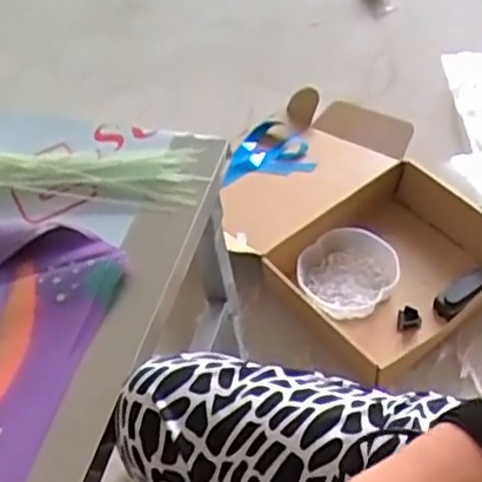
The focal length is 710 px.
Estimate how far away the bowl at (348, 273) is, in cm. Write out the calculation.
Edges: (296, 273), (400, 273)
Real span: about 16.9 cm
Apparent span = 400 - 296 = 104 px
Depth = focal length * real span / apparent span = 710 * 16.9 / 104 = 115.4 cm
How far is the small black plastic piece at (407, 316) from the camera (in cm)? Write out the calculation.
Edges: (407, 305), (407, 330)
Real span: about 4.0 cm
Apparent span = 330 - 305 = 25 px
Depth = focal length * real span / apparent span = 710 * 4.0 / 25 = 113.6 cm
